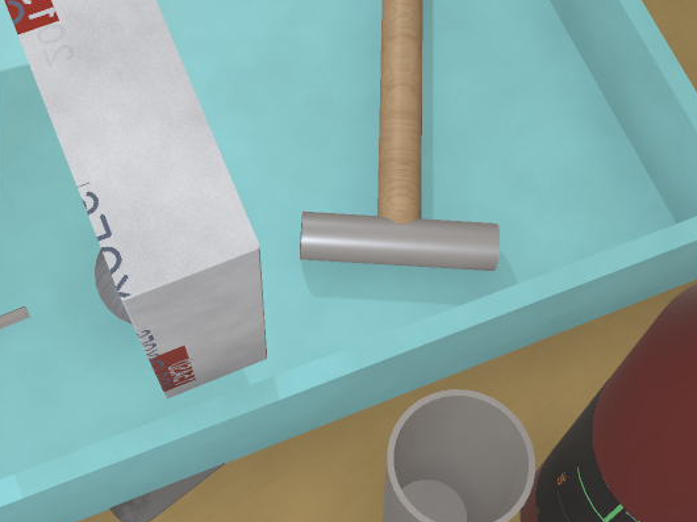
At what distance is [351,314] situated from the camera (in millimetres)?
737

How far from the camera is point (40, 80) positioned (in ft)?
1.65

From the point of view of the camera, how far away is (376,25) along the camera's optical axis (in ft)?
2.68

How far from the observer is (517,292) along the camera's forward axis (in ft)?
2.20

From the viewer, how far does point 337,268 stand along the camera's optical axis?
748mm

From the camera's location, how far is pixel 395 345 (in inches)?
25.76

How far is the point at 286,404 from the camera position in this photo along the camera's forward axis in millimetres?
649

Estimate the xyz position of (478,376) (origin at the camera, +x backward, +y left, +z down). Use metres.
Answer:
(-0.731, -0.072, 0.064)

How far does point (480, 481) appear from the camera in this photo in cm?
66.4

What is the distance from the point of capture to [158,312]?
51.2 cm
